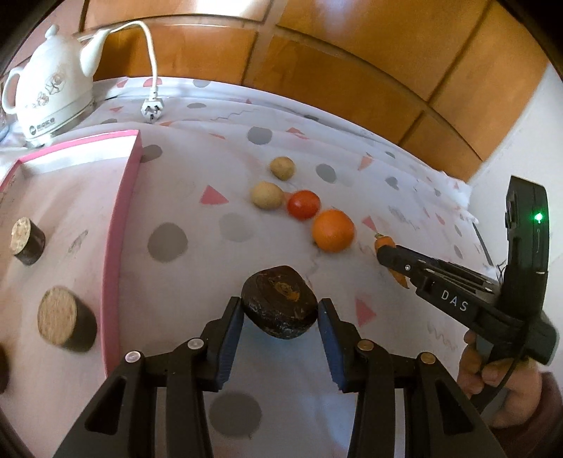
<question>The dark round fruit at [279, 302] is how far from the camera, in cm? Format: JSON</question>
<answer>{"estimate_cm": 11.1}</answer>
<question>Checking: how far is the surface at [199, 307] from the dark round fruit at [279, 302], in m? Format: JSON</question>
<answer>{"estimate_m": 0.053}</answer>
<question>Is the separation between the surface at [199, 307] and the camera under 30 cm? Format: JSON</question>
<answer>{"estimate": true}</answer>
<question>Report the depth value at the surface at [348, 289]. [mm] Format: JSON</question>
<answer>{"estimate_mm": 178}</answer>
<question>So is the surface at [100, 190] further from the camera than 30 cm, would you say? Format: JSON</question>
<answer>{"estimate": false}</answer>
